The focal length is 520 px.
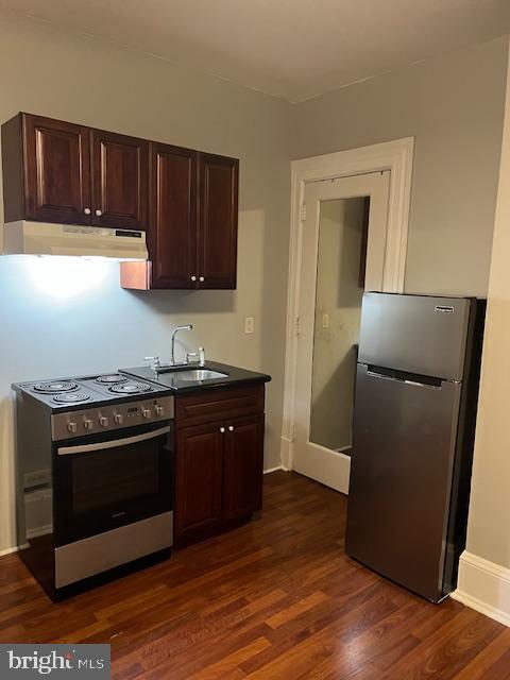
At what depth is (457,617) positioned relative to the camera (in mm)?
2408

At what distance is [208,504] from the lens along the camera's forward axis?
2949mm

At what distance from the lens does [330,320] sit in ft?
12.4

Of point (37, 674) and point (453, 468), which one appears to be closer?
point (37, 674)

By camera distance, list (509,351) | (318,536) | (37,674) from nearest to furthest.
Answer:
(37,674)
(509,351)
(318,536)

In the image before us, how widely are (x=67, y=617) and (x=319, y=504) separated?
178 centimetres

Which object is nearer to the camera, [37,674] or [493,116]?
[37,674]

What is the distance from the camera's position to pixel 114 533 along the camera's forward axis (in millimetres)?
2547

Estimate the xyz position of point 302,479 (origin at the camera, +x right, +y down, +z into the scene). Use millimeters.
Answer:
(360, 1063, 3955)

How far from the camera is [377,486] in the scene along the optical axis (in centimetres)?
270

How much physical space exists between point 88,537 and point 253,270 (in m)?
2.10

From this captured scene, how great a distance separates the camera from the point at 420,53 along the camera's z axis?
2.95 metres

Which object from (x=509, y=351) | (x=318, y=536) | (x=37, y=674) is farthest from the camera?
(x=318, y=536)

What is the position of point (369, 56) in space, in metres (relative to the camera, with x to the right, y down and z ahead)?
(0.66, -1.64, 3.01)

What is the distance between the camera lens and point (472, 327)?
237cm

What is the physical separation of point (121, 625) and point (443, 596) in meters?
1.52

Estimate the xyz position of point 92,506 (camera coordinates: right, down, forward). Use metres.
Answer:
(-0.77, 0.79, 2.47)

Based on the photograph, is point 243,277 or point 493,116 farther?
point 243,277

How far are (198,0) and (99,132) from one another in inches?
30.0

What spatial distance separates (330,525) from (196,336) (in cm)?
150

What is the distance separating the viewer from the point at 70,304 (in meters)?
2.91

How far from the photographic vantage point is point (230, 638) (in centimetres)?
224

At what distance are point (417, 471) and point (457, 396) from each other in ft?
1.41
